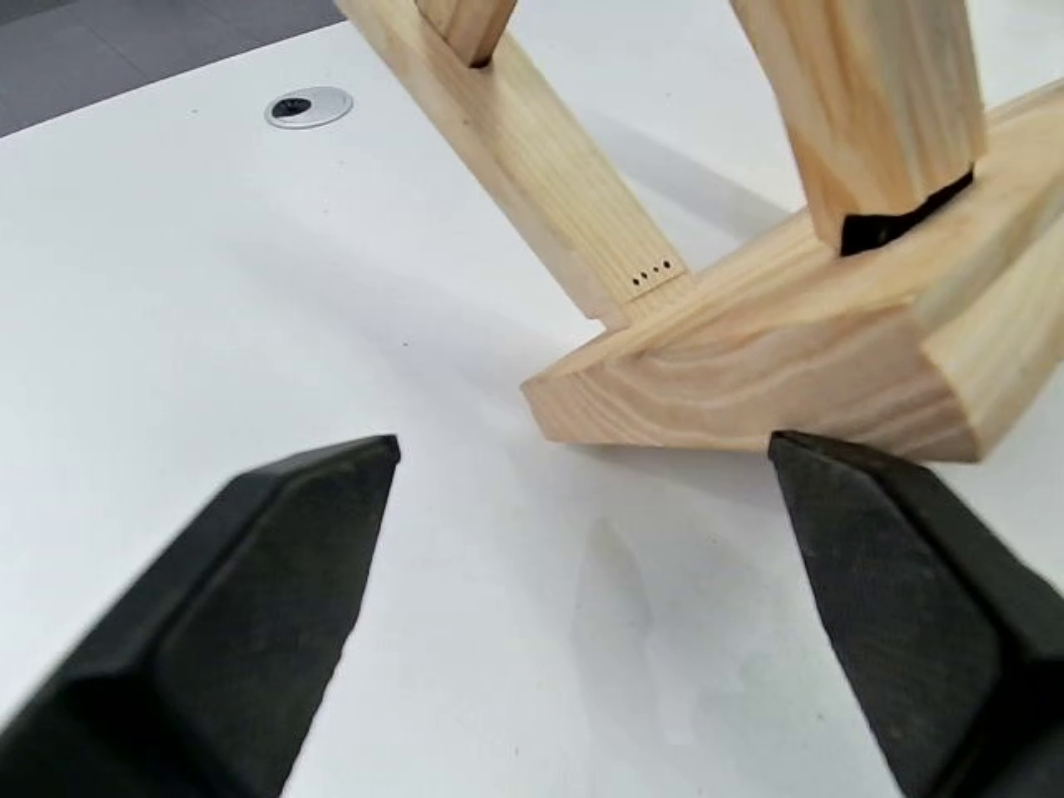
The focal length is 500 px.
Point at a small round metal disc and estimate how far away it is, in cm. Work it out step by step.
Location: (316, 107)
Endpoints: (267, 116), (351, 99)
Size in the image = √((351 − 267)² + (116 − 99)²) = 86 px
True size ≈ 5.9 cm
Distance = focal length × true size ÷ size in the image = 500 × 5.9 ÷ 86 = 34.3 cm
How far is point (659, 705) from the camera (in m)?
0.15
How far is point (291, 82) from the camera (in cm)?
38.3
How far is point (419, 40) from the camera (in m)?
0.17
